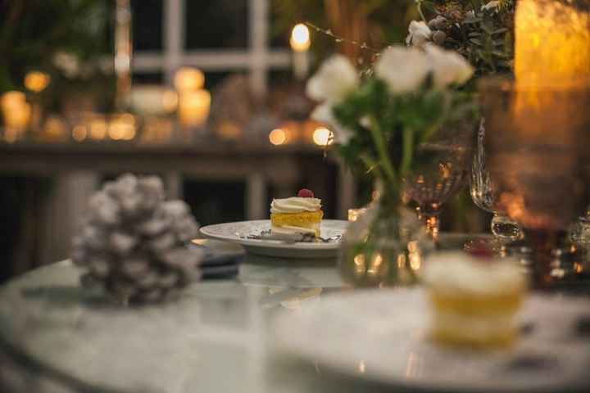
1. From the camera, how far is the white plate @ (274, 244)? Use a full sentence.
The camera is separated from the white plate @ (274, 244) by 138 cm.
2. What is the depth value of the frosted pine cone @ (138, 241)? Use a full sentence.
The frosted pine cone @ (138, 241) has a depth from the camera of 112 cm.
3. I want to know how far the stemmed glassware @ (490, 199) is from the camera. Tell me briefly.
The depth of the stemmed glassware @ (490, 199) is 146 cm.
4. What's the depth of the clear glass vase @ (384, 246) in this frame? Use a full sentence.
The picture puts the clear glass vase @ (384, 246) at a depth of 117 cm.
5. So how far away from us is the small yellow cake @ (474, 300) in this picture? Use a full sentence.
Relative to the camera, the small yellow cake @ (474, 300) sits at a depth of 96 cm.
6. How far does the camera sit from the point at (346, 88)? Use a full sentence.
The camera sees the point at (346, 88) at a depth of 112 cm.
